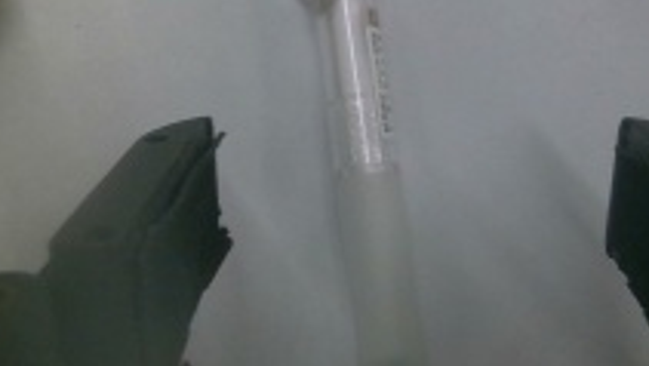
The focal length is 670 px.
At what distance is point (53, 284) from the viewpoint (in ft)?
0.220

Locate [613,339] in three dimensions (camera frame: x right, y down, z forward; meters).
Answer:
(0.050, 0.027, 0.117)

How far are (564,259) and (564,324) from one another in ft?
0.036

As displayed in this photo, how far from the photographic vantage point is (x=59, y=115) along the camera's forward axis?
0.420 feet

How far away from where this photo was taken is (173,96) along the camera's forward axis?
0.127 metres

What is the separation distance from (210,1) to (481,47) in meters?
0.053

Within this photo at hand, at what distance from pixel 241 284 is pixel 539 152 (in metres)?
0.059

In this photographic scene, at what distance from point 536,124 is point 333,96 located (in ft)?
0.124

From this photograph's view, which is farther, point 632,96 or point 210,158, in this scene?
point 632,96

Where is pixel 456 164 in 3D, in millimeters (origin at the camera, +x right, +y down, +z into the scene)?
(24, -4, 122)

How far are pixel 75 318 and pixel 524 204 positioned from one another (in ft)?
0.264

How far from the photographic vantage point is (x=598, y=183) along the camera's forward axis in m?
0.119

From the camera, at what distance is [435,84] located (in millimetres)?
123

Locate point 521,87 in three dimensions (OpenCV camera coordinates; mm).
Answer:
(37, -18, 122)

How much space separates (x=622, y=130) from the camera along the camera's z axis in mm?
90

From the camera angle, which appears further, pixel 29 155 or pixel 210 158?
pixel 29 155

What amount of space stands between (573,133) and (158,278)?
0.267 ft

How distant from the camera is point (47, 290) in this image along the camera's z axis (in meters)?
0.066

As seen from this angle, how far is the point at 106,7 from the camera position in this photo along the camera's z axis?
12.9 centimetres

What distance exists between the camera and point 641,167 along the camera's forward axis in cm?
8.3

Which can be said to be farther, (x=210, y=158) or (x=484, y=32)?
(x=484, y=32)
